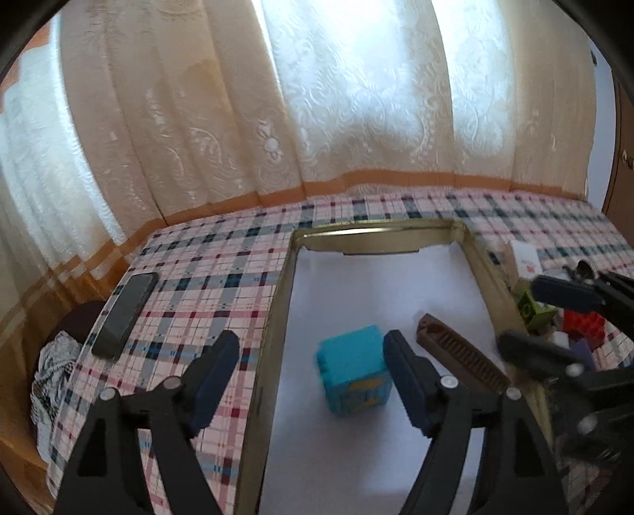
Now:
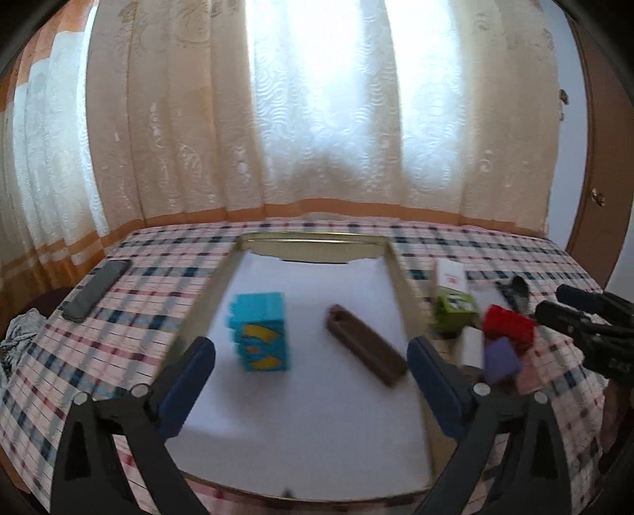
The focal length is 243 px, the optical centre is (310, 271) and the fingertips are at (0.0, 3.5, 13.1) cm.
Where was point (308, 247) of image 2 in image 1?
[372, 237]
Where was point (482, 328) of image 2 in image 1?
[564, 327]
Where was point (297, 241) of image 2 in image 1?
[359, 231]
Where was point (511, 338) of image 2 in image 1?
[587, 337]
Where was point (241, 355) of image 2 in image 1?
[331, 399]
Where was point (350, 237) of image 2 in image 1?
[418, 222]
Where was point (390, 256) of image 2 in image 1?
[469, 244]
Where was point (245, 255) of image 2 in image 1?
[300, 253]
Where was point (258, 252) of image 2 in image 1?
[314, 248]
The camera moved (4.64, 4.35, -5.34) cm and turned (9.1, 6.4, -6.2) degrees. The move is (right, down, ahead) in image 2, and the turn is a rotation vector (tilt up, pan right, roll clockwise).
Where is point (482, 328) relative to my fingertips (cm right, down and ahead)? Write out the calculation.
In image 1: (564, 327)
Lens distortion: too large to triangulate
Estimated depth: about 19.5 cm
Right of the camera: about 17.5 cm
Down from the camera: about 5.8 cm
From the fingertips = (right, down, depth) - fingertips = (17.5, 5.8, 19.5) - (0.0, 3.5, 13.1) = (17.5, 2.3, 6.4) cm
Would the fingertips close on that exact spot? no
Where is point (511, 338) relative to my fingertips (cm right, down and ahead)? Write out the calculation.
In image 1: (587, 337)
Lens distortion: too large to triangulate
Estimated depth: about 17.1 cm
Right of the camera: about 19.9 cm
Down from the camera: about 6.7 cm
From the fingertips = (right, down, depth) - fingertips = (19.9, 6.7, 17.1) - (0.0, 3.5, 13.1) = (19.9, 3.2, 4.0) cm
Would the fingertips close on that exact spot? no
